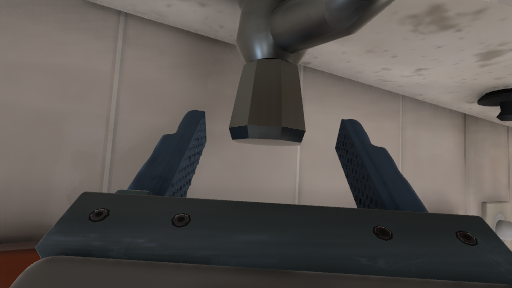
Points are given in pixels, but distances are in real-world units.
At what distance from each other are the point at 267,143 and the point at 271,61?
0.041 m

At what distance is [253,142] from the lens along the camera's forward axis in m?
0.147

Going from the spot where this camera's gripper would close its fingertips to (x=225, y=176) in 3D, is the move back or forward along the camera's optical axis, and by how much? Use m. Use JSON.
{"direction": "forward", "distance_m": 0.056}

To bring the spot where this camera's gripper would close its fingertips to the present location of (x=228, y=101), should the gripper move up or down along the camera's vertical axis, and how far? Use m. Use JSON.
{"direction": "up", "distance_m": 0.026}

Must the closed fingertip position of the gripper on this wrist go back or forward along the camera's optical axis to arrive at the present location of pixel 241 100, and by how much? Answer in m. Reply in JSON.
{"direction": "back", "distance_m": 0.023}

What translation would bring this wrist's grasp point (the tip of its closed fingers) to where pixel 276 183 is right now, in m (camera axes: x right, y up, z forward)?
(0.009, -0.042, 0.080)

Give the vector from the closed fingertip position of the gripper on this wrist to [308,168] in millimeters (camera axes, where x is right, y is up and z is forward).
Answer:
(40, -31, 99)

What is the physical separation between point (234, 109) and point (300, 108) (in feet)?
0.109

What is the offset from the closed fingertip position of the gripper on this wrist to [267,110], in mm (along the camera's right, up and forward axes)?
(-4, 8, -31)

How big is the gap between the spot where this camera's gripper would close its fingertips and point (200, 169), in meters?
0.073

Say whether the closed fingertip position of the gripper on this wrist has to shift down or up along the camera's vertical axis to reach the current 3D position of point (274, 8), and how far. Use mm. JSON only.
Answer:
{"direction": "up", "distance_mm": 57}

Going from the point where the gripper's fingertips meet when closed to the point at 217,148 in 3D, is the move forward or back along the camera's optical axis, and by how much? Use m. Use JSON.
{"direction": "forward", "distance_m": 0.054}

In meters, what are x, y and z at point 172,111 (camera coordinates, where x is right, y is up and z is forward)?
(-0.059, 0.023, 0.201)

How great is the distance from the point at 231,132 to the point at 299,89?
0.133 ft

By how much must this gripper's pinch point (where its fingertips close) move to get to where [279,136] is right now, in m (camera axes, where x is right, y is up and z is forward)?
(0.002, -0.005, -0.033)

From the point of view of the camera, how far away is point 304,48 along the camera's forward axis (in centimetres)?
13.1

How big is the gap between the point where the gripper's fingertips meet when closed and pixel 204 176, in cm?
7.4

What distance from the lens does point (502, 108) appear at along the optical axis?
30.5cm

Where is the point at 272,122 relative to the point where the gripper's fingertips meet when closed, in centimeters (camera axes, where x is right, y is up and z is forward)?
(-0.2, 0.2, -3.3)

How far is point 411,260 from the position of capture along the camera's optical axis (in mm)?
64
